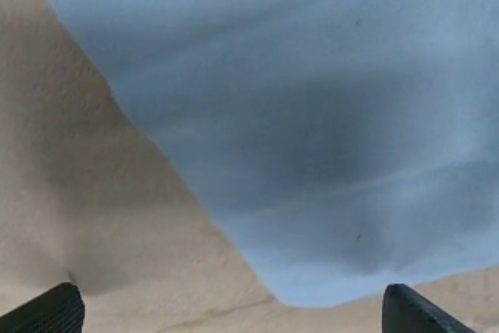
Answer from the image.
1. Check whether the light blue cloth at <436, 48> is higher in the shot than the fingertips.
Yes.
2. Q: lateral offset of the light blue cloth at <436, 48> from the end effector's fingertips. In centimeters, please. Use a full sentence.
Centering the tool tip on the light blue cloth at <436, 48> calls for a sideways translation of 3.7 centimeters right.
